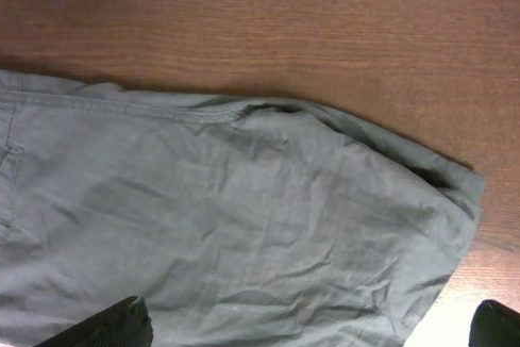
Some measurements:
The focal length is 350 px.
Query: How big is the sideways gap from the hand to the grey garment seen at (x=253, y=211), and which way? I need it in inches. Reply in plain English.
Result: Approximately 2.3 inches left.
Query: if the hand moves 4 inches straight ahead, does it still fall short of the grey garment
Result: yep
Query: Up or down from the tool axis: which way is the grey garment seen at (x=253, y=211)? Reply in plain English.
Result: Move the gripper down.
